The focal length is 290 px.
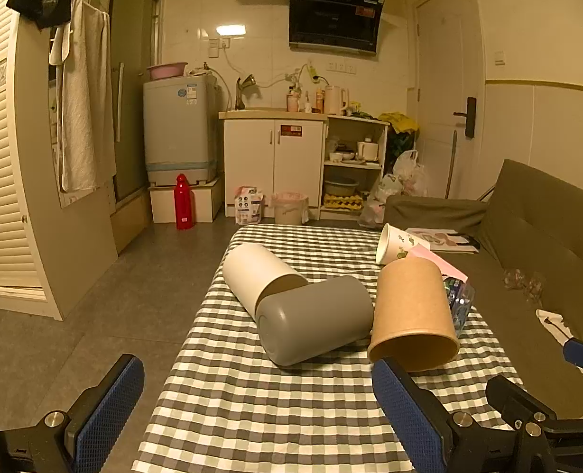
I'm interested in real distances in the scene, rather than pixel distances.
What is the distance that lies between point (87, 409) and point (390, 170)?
7.845 ft

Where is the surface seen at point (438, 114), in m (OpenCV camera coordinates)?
(1.097, -0.926, 1.831)

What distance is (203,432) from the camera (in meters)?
0.183

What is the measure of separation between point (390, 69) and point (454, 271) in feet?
8.040

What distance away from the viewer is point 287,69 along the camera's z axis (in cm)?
216.3

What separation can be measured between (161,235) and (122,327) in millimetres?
961

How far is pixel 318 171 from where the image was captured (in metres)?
2.110

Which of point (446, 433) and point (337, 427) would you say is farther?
point (337, 427)

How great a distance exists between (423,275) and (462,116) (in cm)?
175.3

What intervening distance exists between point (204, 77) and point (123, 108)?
57.4 cm

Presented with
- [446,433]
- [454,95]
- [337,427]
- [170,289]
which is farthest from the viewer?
[454,95]

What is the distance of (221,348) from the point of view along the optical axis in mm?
279

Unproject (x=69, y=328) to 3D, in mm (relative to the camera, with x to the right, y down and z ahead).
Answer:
(-905, 353, 897)

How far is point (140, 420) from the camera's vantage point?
0.616 m

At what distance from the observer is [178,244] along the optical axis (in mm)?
1710

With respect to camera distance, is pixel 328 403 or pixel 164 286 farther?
pixel 164 286

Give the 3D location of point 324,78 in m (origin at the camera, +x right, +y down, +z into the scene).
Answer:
(0.306, -1.339, 2.199)

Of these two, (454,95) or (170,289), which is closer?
(170,289)

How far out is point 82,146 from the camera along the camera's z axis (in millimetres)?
1006

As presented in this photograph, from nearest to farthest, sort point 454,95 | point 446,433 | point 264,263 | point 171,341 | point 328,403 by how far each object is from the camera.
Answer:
point 446,433 < point 328,403 < point 264,263 < point 171,341 < point 454,95

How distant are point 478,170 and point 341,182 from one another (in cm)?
108.7

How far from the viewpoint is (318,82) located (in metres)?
2.210

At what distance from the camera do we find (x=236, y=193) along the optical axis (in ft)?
6.607
